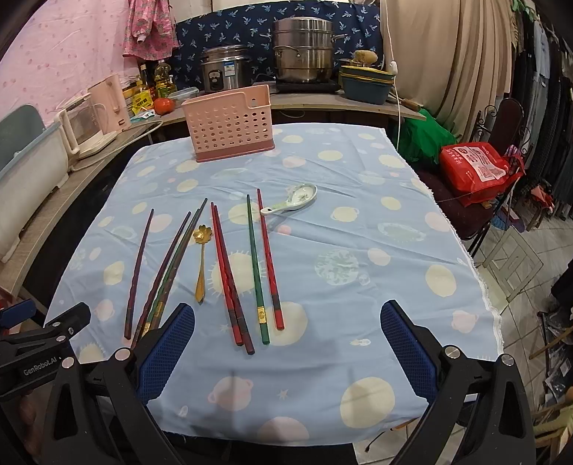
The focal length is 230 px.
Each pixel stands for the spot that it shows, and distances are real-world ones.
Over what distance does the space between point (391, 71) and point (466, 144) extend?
22.16 inches

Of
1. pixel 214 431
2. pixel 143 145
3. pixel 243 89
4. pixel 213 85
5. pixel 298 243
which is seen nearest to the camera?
pixel 214 431

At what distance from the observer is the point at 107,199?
16.76 inches

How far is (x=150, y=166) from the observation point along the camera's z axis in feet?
1.666

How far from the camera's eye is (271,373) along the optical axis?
0.181 metres

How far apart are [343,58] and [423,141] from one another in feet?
2.073

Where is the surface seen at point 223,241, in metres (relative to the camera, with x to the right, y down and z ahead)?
(-0.085, 0.012, 0.299)

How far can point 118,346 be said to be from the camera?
0.191 m

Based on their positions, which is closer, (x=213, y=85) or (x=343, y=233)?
(x=343, y=233)

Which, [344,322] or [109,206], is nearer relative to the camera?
[344,322]

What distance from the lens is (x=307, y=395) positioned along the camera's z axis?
164mm

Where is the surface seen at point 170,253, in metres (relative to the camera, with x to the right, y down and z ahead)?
(-0.161, 0.028, 0.291)

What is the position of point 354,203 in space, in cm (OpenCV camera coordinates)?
(10.5, -4.6, 34.5)

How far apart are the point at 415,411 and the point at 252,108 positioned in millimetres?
543

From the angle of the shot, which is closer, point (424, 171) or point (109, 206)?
point (109, 206)

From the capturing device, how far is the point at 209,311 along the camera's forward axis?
0.229 m

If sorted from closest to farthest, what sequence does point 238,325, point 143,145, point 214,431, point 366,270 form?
point 214,431, point 238,325, point 366,270, point 143,145

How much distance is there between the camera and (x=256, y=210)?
0.344 m

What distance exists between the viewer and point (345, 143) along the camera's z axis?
507 millimetres

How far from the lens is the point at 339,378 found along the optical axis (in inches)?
6.81

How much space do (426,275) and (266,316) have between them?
19.9cm

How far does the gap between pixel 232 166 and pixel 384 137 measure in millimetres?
425

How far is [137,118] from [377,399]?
3.606ft
